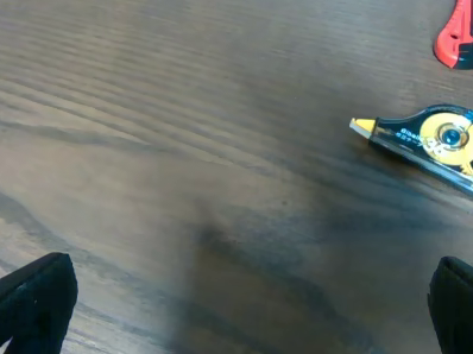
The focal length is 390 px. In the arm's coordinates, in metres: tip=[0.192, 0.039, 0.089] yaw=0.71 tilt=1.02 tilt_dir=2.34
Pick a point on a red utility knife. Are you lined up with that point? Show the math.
Red utility knife: at (470, 43)
Where the gripper would land if lowered vertically: (264, 326)
Offset right in the image ≈ 0.132 m
Offset up in the image ≈ 0.160 m
Image right, in the arm's axes = (cos(yaw), sin(yaw)) = (cos(0.71), sin(0.71)) = (0.758, 0.652)
Image up, in the arm's axes = (-sin(yaw), cos(yaw)) = (-0.652, 0.758)
Move = offset right × image right + offset up × image up = 0.132 × (0.758, 0.652) + 0.160 × (-0.652, 0.758) = (-0.004, 0.207) m
Goal = tip + move = (0.192, 0.039) + (-0.004, 0.207) = (0.188, 0.246) m
Length of the move = √((-0.004)² + 0.207²) = 0.207 m
Lined up (within 0.02 m)? 0.207 ≥ 0.02, so no
